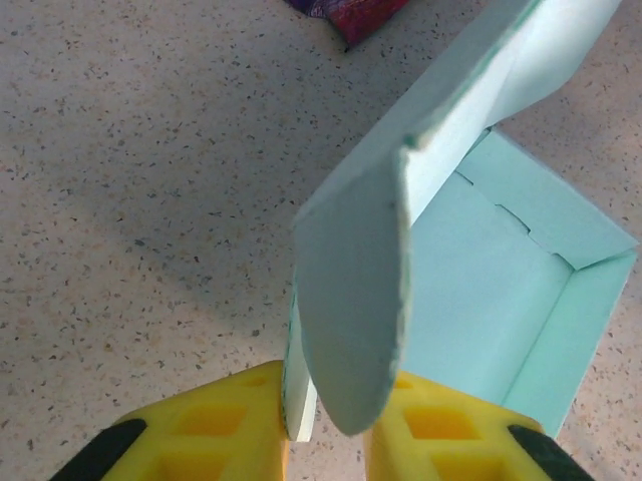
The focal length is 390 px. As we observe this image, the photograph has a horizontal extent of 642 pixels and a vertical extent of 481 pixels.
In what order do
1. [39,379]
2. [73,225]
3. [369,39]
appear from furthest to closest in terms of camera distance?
[369,39]
[73,225]
[39,379]

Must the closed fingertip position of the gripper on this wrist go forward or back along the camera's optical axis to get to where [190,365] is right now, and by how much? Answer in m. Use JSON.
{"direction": "forward", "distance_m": 0.092}

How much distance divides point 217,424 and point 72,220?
0.553ft

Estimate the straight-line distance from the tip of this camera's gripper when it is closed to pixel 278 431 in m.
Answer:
0.027

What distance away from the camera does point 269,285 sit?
0.667 feet

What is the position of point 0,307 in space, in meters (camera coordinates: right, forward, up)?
(-0.147, 0.177, -0.031)

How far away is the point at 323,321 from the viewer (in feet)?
0.212

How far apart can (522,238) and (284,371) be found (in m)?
0.207

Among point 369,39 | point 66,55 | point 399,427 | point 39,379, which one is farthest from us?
point 369,39

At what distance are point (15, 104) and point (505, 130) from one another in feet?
0.960

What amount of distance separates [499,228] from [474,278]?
0.122 feet

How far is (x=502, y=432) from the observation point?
6.1 centimetres

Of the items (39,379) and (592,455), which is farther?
(592,455)

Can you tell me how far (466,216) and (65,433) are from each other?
23.3 centimetres

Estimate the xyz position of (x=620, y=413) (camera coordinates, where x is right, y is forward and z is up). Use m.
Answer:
(0.170, 0.219, -0.098)

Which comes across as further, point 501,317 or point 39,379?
point 501,317

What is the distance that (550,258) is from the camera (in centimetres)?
24.0

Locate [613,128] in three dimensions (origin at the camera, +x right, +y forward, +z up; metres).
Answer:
(0.214, 0.283, 0.082)

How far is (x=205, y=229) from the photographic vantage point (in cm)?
20.5

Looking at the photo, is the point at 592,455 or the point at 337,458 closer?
the point at 337,458

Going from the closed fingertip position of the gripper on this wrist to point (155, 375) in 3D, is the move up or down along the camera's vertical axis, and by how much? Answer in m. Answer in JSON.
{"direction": "down", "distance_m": 0.029}

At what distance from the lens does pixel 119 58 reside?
0.225 meters

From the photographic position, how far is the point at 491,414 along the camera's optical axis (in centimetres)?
6.5

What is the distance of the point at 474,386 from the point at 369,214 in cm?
18.9

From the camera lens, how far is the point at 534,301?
0.229 meters

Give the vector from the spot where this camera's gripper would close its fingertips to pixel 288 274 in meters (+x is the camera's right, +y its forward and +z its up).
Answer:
(-0.018, 0.114, 0.016)

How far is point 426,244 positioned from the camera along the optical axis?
0.226 metres
